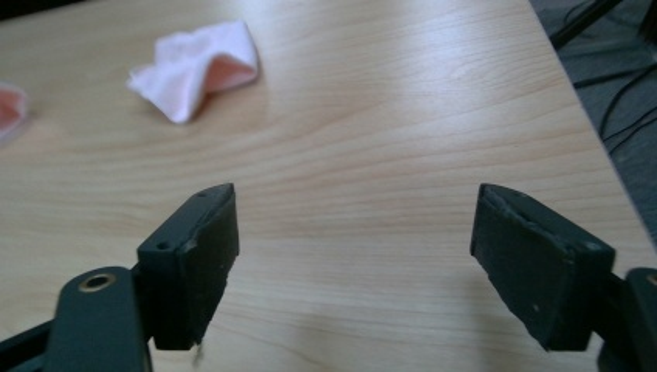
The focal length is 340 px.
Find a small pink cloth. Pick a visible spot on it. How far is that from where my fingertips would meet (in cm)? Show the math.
Where the fingertips would meet: pixel (354, 205), depth: about 11.2 cm
Small pink cloth: pixel (172, 81), depth: about 22.9 cm
Ahead = object depth - fingertip depth = 22.9 - 11.2 = 11.7 cm
Right of the fingertips: about -11.5 cm
Down from the fingertips: about -7.8 cm
Total distance = sqrt(ahead^2 + right^2 + down^2) = sqrt(11.7^2 + (-11.5)^2 + (-7.8)^2) = 18.2 cm
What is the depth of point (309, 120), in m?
0.187
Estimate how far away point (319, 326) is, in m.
0.113
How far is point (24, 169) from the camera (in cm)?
22.0
